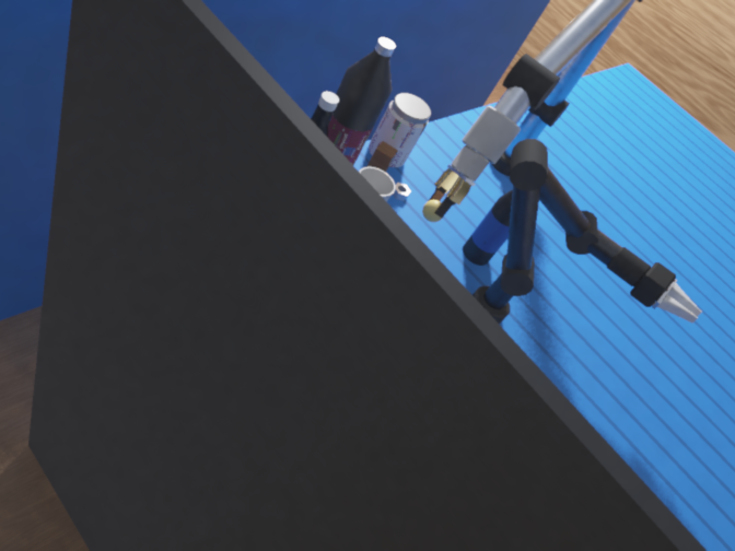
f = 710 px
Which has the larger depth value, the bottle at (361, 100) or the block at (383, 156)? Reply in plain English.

My answer is the block.

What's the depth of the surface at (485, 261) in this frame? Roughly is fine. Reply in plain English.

Approximately 1.4 meters.

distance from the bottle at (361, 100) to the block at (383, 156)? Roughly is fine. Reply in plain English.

Roughly 0.2 meters in a straight line.

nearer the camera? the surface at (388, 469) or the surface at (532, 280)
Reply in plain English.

The surface at (388, 469) is nearer.

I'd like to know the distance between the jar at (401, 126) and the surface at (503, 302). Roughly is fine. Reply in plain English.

They're about 0.4 meters apart.

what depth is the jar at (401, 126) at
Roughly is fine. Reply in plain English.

The camera is 1.4 meters from the jar at (401, 126).

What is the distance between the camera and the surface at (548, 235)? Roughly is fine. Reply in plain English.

Close to 1.6 meters.

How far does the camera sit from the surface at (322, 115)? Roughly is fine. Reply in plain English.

1.2 meters.

